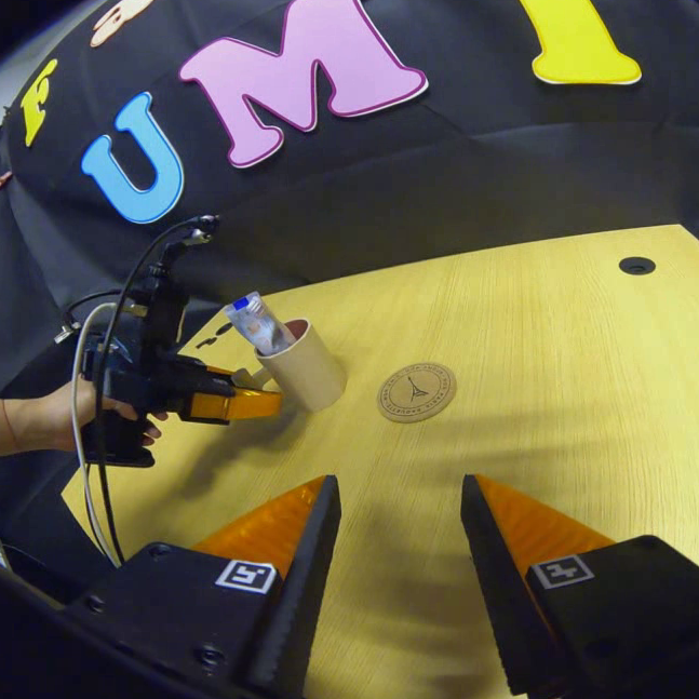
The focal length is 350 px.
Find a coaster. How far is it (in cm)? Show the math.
Position in the image: (415, 392)
Opposite edges: (378, 405), (455, 379)
Span in pixels = sqrt((455 - 378)**2 + (405 - 379)**2) = 81 px
Real span ~ 8.6 cm
Depth = focal length * real span / span in pixels = 350 * 8.6 / 81 = 37.2 cm
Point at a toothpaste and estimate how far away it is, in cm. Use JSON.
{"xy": [254, 322], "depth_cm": 33.6}
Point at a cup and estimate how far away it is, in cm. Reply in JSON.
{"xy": [301, 366], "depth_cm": 36.7}
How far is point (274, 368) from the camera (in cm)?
35.8
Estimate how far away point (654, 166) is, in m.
0.362
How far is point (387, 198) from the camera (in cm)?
53.6
